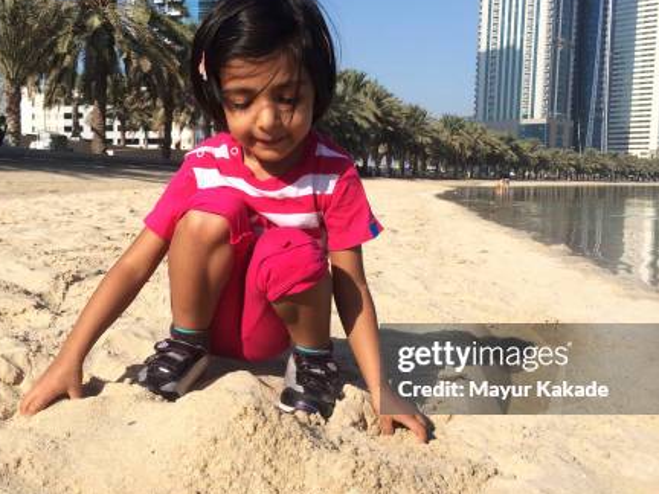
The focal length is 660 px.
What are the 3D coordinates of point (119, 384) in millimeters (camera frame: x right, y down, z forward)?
(-550, 362, 1708)

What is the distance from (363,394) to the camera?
173cm

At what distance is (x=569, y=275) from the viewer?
4.99 m

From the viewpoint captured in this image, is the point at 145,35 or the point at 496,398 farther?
the point at 145,35

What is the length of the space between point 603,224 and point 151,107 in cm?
2156

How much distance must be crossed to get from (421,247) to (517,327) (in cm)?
292

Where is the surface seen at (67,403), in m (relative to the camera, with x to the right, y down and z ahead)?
(-0.64, 0.38, 1.57)

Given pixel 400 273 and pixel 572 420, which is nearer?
pixel 572 420

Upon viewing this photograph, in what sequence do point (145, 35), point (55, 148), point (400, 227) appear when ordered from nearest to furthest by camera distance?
point (400, 227), point (145, 35), point (55, 148)

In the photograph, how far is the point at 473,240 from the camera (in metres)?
7.28

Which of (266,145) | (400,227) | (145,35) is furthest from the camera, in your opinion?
(145,35)

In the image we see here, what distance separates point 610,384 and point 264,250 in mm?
1485

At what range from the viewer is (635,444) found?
5.91 feet

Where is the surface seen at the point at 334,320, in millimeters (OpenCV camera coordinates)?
(21, 315, 2821)

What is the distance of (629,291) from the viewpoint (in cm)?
439

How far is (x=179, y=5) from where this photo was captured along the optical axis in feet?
67.3

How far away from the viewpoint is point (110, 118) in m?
46.2

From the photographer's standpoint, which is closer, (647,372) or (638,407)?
(638,407)

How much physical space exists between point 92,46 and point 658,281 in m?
16.9

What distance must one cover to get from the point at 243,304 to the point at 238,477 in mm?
543

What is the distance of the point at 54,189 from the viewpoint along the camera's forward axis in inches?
354

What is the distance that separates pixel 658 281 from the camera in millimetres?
5709

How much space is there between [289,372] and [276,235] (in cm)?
39
